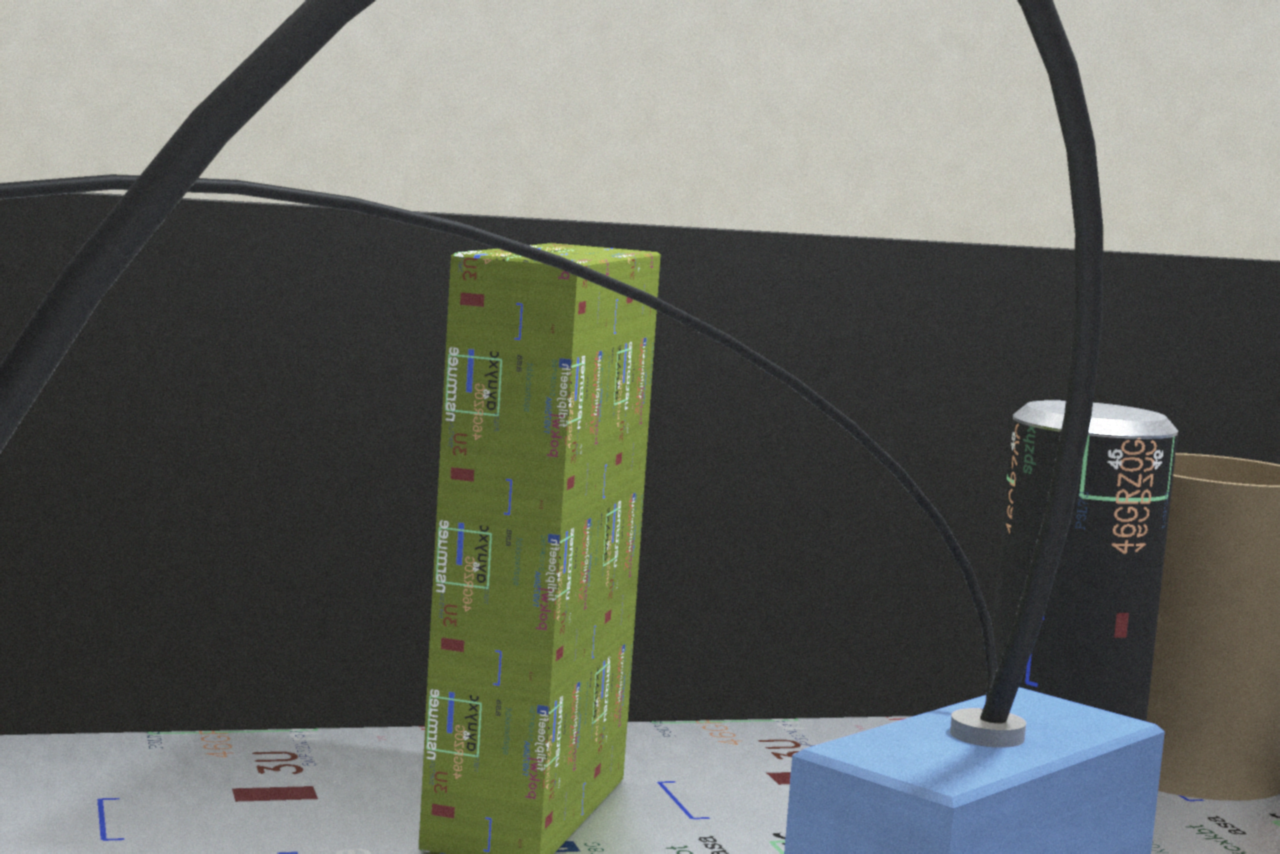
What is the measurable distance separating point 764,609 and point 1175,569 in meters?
0.464

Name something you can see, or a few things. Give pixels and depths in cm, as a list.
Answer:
- box (535,547): 56.0 cm

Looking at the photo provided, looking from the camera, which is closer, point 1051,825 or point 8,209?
point 1051,825

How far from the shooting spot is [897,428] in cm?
113.1

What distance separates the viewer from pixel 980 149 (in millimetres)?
3499

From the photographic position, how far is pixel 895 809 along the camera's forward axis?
505mm

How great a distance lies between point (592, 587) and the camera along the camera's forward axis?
596mm

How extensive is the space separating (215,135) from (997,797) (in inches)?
11.34

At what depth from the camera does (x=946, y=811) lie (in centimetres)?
49.4

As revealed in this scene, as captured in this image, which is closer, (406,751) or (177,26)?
(406,751)

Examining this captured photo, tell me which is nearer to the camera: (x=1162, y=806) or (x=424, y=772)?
(x=424, y=772)

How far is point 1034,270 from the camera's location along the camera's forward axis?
44.89 inches

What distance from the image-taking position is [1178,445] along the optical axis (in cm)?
118.6

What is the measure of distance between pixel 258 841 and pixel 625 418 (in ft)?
0.550

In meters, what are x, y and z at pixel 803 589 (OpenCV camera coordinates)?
(0.094, 0.093, 1.130)

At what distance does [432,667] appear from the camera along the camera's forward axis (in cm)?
57.3

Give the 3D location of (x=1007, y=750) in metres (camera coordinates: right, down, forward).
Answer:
(0.100, 0.088, 0.538)

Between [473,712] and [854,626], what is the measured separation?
23.52 inches
